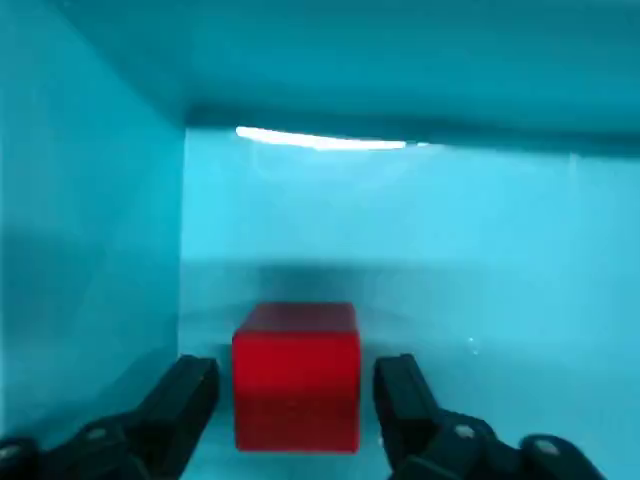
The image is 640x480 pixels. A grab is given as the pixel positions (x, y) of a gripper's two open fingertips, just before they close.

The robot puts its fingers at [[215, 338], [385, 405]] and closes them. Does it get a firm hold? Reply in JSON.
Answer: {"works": true}

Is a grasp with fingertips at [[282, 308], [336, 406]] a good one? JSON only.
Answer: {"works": false, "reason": "too_narrow"}

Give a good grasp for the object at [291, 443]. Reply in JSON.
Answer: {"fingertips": [[225, 362], [379, 363]]}

